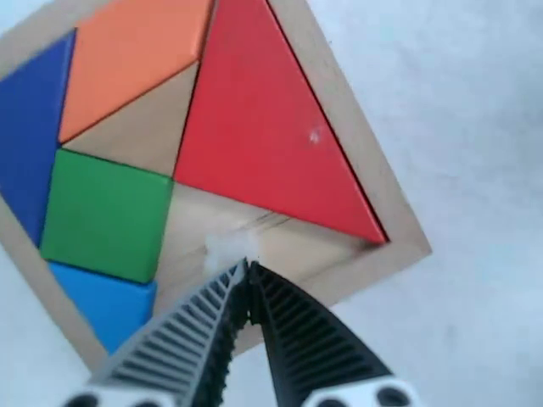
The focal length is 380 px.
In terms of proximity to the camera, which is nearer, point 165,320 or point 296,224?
point 165,320

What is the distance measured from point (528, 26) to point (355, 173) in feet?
0.203

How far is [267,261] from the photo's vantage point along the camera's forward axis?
0.122m

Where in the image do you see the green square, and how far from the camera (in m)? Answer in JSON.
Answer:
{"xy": [105, 212], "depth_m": 0.115}

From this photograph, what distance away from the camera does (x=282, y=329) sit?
0.098 m

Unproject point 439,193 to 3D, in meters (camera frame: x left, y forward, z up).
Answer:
(-0.054, 0.118, 0.002)

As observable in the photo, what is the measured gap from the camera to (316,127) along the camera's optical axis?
0.109 meters

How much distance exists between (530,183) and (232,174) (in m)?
0.090

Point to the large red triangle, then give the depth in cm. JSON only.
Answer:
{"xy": [262, 144], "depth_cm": 11.0}

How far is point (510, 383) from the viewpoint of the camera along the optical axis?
0.441ft

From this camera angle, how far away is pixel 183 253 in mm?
123

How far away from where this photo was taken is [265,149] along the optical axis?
0.110 metres

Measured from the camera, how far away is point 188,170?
0.368ft

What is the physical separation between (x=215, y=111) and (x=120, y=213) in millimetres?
41

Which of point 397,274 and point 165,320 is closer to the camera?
point 165,320

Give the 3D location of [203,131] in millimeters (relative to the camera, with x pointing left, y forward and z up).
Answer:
(17, 109, 19)

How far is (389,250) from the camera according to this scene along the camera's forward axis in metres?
0.119

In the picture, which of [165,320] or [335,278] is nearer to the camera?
[165,320]

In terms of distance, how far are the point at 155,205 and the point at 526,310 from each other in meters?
0.124
